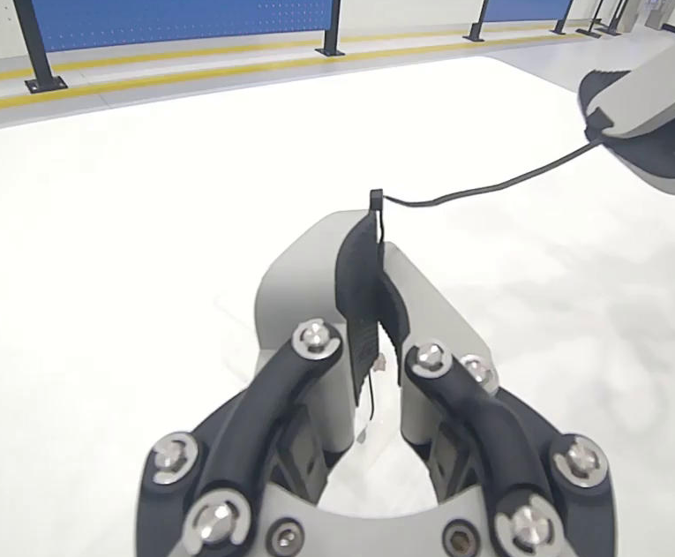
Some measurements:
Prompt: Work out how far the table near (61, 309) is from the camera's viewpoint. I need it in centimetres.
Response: It's 23.5 cm away.

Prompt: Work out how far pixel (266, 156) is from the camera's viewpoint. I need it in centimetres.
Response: It's 37.4 cm away.

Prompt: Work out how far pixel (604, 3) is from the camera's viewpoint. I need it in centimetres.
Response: It's 365.5 cm away.

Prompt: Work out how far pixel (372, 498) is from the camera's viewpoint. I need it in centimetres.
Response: It's 17.8 cm away.

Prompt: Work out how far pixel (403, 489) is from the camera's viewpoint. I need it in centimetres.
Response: It's 18.1 cm away.

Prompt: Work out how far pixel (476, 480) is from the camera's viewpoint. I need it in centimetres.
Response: It's 7.3 cm away.

